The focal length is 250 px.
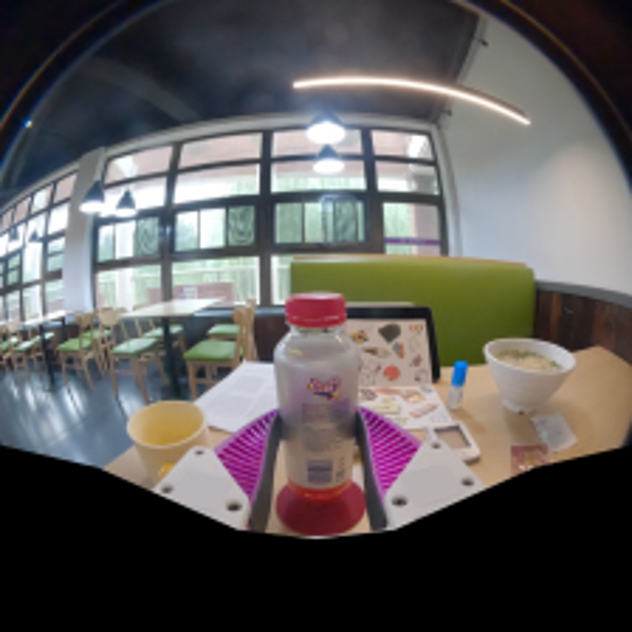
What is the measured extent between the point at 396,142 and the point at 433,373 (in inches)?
125.90

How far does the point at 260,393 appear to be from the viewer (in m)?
0.380

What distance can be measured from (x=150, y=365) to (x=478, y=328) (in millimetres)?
3192

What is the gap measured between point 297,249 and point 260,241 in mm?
453

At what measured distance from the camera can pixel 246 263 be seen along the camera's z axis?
9.295 ft

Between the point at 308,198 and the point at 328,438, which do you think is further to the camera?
the point at 308,198

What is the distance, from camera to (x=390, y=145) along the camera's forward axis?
8.155 feet

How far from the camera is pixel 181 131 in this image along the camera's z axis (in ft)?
7.038

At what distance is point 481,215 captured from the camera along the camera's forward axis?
1.858 meters

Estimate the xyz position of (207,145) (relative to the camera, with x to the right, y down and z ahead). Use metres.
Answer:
(-1.481, -2.276, 2.463)

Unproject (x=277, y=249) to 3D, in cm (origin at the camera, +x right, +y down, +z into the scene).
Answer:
(-46.6, -76.3, 280.6)

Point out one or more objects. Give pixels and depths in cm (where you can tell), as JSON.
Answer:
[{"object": "green bench", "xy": [452, 297], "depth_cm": 99.2}, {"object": "bowl", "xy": [526, 368]}, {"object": "leaflet", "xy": [410, 407], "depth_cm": 33.4}, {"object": "table", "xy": [579, 396]}, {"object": "bottle", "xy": [317, 413], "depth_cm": 11.5}]

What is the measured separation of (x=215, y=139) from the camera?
8.049 ft

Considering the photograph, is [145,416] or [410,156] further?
[410,156]

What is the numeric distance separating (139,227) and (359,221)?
2.981 m

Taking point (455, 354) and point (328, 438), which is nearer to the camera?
point (328, 438)

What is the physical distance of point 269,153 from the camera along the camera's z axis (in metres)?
2.537

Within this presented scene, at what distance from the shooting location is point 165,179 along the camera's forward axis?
248.7 centimetres
